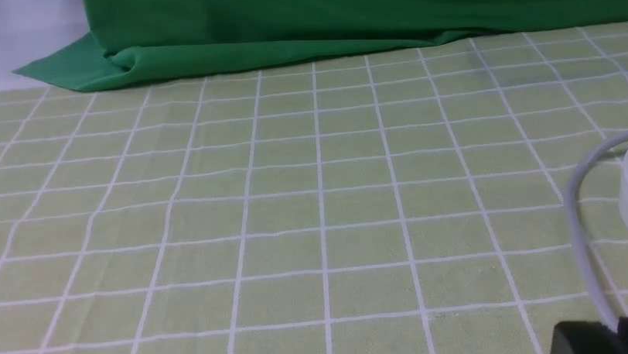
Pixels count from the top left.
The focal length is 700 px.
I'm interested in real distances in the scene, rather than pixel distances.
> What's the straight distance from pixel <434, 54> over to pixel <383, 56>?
4.4 cm
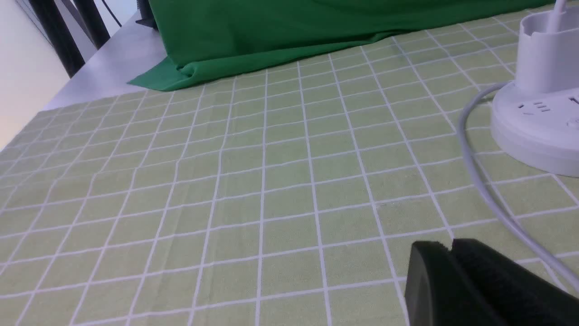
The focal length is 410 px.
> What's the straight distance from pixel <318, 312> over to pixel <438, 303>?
18.9 cm
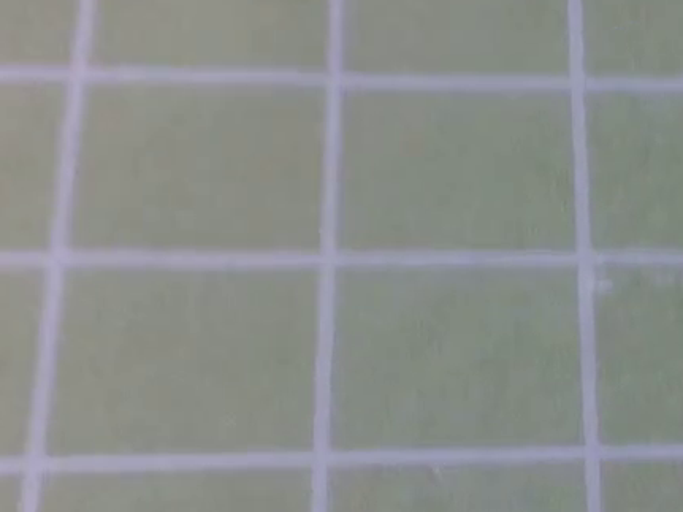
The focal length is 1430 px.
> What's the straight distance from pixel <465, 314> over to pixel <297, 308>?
3.0 cm
